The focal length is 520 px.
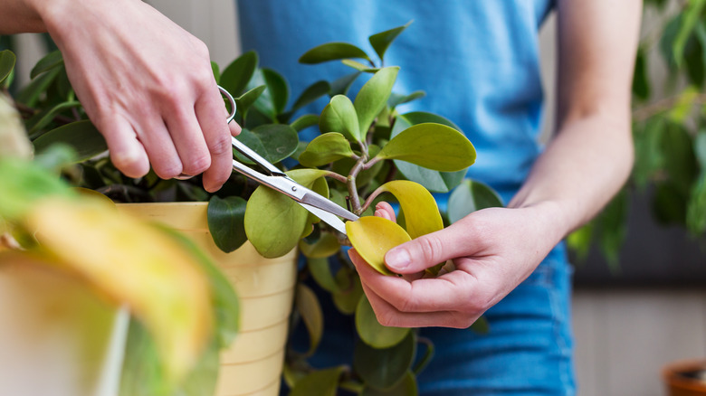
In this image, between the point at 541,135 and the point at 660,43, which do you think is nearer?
the point at 660,43

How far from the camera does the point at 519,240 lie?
1.25 ft

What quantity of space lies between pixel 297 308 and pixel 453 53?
361mm

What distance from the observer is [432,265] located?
312 mm

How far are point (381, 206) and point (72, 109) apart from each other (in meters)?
0.27

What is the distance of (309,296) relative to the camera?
0.48m

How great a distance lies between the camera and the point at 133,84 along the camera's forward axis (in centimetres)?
27

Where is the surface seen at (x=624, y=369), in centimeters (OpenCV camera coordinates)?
(86, 54, 163)

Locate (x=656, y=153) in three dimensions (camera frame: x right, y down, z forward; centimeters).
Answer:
(70, -10, 120)

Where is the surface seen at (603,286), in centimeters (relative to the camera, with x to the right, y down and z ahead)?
(76, 27, 156)

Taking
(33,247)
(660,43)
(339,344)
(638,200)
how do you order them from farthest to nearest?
(638,200) → (660,43) → (339,344) → (33,247)

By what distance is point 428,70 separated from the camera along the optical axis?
631 mm

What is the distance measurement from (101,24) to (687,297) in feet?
5.92

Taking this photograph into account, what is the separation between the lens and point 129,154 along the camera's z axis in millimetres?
257

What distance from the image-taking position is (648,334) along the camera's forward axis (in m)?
1.62

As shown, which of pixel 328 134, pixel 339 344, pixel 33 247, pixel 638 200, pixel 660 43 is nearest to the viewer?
pixel 33 247

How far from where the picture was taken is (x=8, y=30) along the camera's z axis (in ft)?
1.07

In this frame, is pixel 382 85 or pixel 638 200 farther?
pixel 638 200

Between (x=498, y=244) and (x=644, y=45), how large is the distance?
116cm

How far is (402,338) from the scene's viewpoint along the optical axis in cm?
41

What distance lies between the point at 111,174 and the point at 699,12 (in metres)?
1.21

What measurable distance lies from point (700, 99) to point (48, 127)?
1443 millimetres

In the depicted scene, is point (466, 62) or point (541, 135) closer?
point (466, 62)
